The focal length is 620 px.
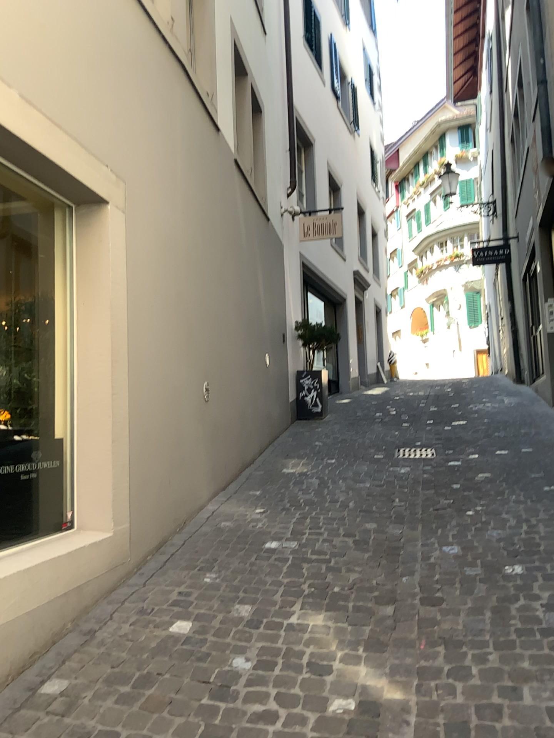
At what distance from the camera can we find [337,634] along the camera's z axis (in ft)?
8.41

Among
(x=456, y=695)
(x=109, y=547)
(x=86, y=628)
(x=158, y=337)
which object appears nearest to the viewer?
(x=456, y=695)

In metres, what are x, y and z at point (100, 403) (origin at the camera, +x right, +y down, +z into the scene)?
(-0.93, 0.19, 3.23)

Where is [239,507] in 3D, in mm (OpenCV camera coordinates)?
(-280, 1018, 4461)

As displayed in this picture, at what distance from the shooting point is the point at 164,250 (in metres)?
4.02

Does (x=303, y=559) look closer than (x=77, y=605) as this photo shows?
No

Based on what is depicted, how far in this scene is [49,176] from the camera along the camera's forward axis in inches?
118

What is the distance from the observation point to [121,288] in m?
3.32

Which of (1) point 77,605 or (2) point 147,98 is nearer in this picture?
(1) point 77,605

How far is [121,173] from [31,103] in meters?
0.83

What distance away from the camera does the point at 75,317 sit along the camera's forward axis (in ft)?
10.7

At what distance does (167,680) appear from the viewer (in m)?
2.26

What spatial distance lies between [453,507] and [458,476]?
0.79m

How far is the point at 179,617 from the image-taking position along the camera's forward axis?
275cm

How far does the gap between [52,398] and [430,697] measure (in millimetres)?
2279

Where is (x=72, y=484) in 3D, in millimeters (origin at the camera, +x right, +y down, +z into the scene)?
(-1066, 608, 3189)

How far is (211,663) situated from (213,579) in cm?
80

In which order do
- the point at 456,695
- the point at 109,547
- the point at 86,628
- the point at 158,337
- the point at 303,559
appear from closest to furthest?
the point at 456,695 → the point at 86,628 → the point at 109,547 → the point at 303,559 → the point at 158,337

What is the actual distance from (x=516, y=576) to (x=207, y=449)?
8.08ft

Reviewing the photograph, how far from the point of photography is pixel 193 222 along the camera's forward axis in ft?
15.3

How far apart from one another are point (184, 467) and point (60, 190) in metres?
1.95

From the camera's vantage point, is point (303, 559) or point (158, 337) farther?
point (158, 337)

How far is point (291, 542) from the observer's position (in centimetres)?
370
